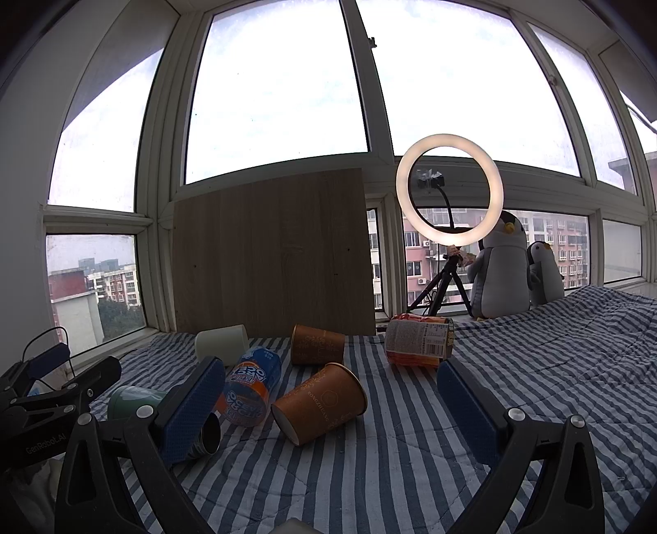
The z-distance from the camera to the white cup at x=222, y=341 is 0.418 m.
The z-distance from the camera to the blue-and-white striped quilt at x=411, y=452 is 0.197 m.
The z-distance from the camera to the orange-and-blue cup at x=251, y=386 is 0.255 m.
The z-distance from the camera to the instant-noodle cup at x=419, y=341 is 0.347 m.
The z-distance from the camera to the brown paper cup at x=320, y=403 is 0.230 m.
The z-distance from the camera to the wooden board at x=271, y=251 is 0.602 m.
